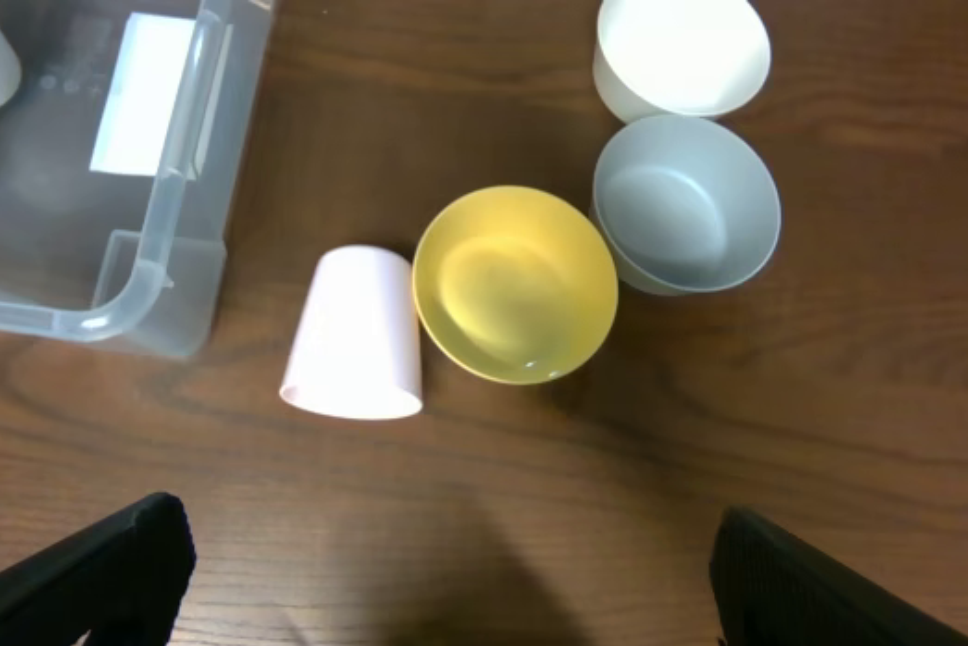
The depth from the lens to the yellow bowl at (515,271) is 15 in.
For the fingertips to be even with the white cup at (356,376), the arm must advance 7 in.
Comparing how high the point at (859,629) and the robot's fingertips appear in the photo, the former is lower.
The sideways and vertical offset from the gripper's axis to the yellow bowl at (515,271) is 2 in right and 2 in down.
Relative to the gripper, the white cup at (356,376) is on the left.
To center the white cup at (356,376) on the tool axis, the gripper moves 2 in left and 3 in down.
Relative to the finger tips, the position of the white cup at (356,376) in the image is higher.
